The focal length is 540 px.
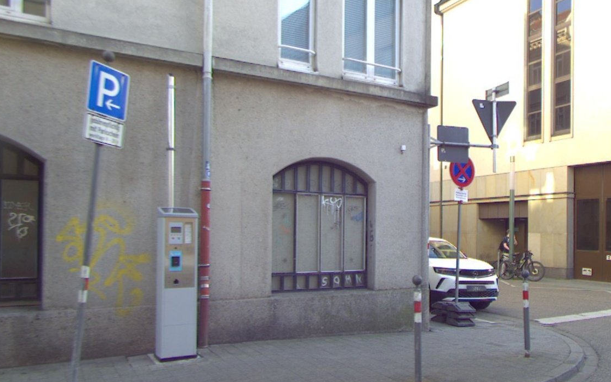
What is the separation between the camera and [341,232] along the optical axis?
8.23 metres

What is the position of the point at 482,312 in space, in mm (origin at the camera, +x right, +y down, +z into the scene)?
(3461, 2281, 10191)

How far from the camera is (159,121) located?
6845 millimetres

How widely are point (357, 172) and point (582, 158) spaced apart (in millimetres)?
14069

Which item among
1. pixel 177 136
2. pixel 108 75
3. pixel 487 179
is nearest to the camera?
pixel 108 75

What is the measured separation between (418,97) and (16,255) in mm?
5973

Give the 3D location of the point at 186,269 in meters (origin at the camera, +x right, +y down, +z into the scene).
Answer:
(-1.35, 0.87, 6.26)

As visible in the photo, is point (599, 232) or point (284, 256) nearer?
point (284, 256)

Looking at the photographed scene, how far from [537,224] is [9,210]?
62.2ft

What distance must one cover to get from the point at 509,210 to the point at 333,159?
1345 cm

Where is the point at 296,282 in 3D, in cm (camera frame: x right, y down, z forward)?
(-12, 129, 789)

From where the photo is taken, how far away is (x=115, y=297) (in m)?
6.50

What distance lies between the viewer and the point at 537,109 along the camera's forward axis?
20824 millimetres

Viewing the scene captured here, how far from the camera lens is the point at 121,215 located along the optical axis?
6.62 meters

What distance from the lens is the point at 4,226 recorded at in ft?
21.0

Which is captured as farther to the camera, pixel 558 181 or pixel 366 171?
pixel 558 181

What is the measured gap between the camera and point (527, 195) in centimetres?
2116

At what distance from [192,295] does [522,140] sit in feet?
60.6

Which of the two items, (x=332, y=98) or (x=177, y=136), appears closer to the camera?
(x=177, y=136)

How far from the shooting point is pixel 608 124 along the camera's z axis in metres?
18.0

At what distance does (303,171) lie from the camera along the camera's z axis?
7983 mm

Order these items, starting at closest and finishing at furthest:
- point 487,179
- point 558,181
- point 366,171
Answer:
point 366,171
point 558,181
point 487,179

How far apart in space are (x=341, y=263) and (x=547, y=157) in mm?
15200
